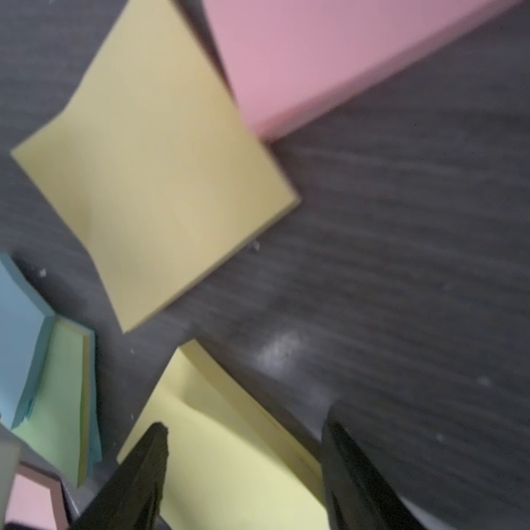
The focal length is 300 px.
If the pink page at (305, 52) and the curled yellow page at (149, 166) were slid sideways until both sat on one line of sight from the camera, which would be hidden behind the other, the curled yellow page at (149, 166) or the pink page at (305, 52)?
the curled yellow page
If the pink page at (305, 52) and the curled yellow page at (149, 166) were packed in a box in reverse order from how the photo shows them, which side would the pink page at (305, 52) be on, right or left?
left
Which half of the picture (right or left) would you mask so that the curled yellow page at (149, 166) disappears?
left
